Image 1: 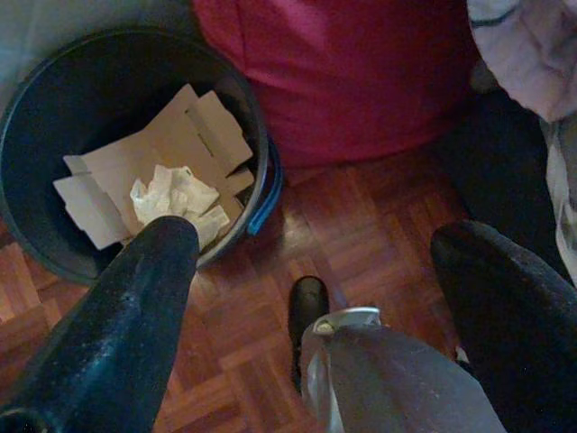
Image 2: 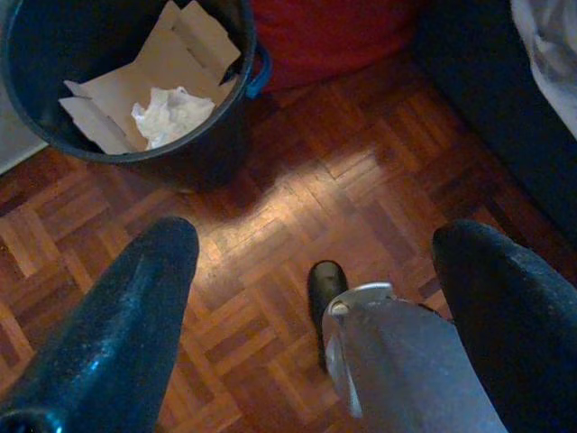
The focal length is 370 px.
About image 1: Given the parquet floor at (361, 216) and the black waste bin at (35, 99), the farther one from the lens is the parquet floor.
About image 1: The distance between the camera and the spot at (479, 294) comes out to 79 mm.
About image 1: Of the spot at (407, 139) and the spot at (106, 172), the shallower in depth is the spot at (106, 172).
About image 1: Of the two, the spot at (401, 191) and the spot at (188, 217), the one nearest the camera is the spot at (188, 217).
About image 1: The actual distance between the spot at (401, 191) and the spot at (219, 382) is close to 425 mm.
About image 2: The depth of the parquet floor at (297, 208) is 626 mm.
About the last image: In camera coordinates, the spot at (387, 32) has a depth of 574 mm.
